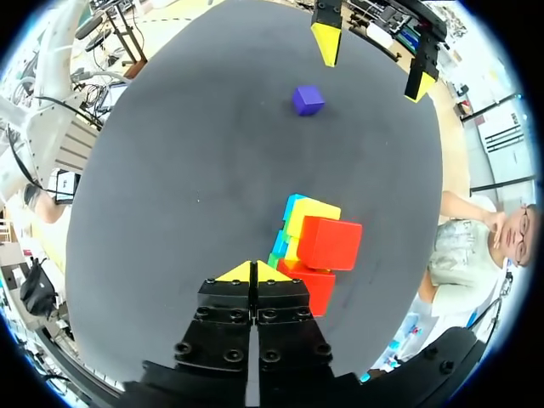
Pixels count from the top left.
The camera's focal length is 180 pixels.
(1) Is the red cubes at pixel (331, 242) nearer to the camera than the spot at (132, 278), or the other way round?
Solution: Closer: the red cubes at pixel (331, 242)
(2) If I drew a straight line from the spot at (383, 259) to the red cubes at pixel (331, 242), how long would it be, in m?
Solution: About 0.210 meters, straight-line.
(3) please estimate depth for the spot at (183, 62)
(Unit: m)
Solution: About 0.213 meters.
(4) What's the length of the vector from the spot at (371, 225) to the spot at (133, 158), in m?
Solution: roughly 0.344 meters
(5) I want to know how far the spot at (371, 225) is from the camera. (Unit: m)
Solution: 0.220 meters or so.
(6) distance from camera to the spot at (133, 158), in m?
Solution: Roughly 0.195 meters from the viewpoint.
